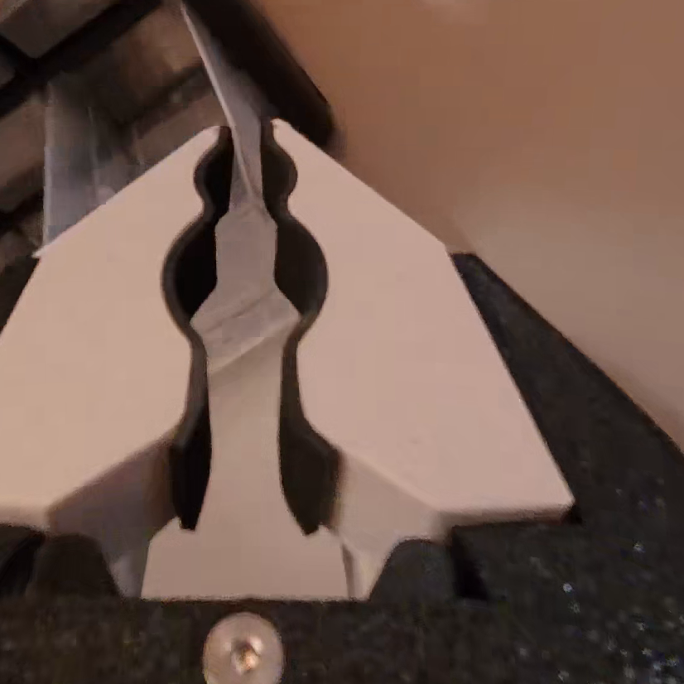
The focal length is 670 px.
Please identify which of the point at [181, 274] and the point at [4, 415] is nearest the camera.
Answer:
The point at [4, 415].
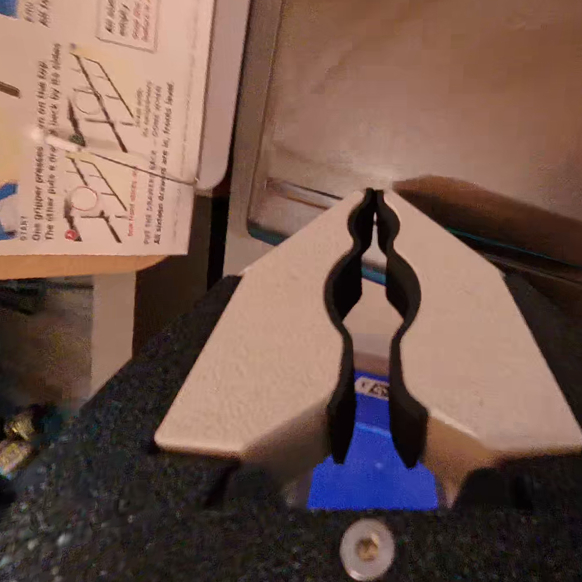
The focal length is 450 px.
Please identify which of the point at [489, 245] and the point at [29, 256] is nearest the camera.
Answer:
The point at [489, 245].
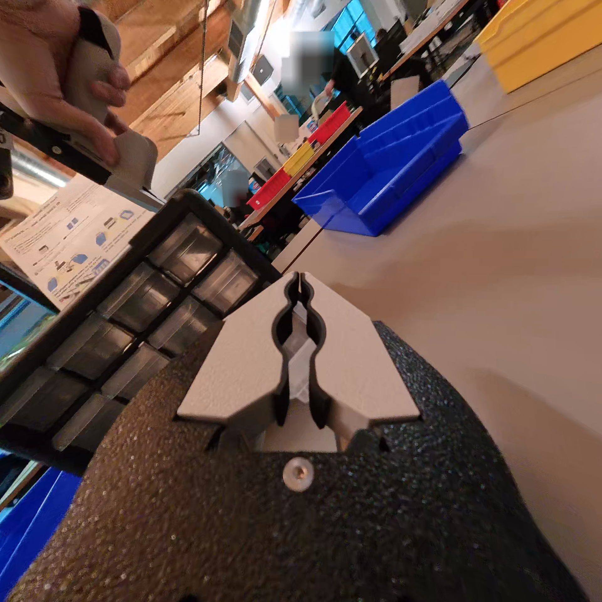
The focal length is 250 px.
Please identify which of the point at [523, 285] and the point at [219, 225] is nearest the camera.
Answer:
The point at [523, 285].
